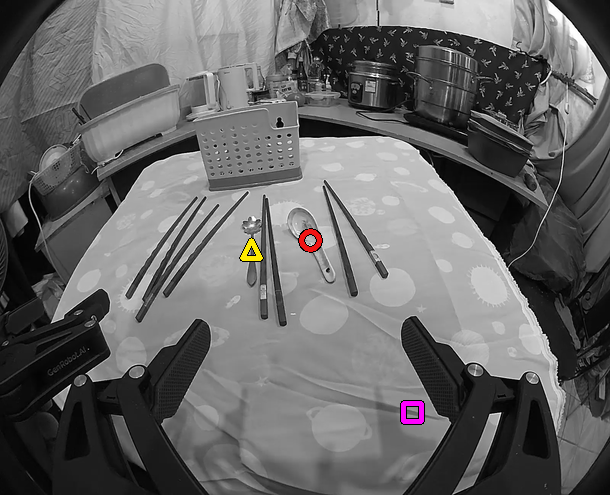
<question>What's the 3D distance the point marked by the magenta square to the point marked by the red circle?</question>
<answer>Roughly 9.3 in in a straight line.</answer>
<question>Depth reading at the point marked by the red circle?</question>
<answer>Depth: 12.2 in.</answer>
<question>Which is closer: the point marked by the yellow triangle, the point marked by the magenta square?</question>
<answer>The point marked by the magenta square is closer.</answer>
